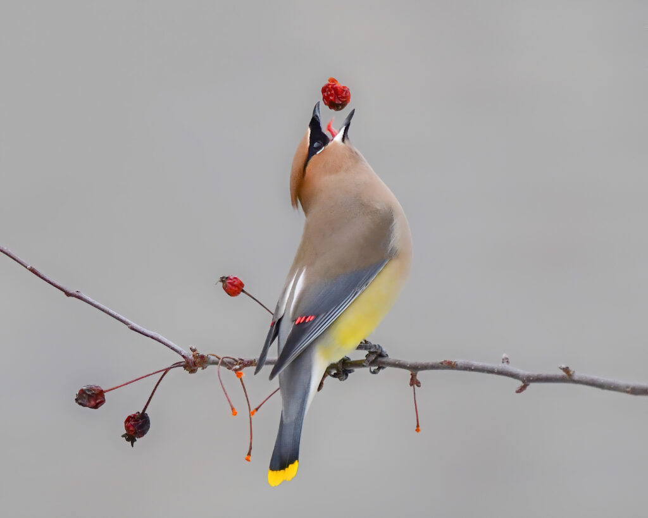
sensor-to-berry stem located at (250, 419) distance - 0.461 m
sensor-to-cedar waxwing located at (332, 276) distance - 0.514 m
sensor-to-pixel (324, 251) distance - 0.519 m
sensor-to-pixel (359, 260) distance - 0.522 m
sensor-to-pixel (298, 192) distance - 0.545 m
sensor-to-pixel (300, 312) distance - 0.503 m
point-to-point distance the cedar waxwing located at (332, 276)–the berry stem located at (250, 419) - 0.082 m
